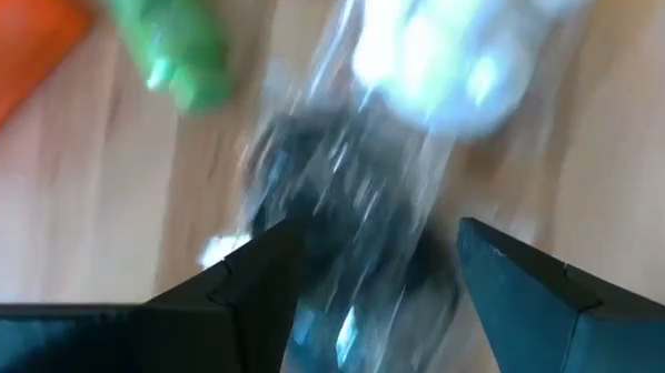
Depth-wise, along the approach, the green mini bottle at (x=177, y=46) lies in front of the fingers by seven centimetres.
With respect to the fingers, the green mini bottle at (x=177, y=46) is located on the left.
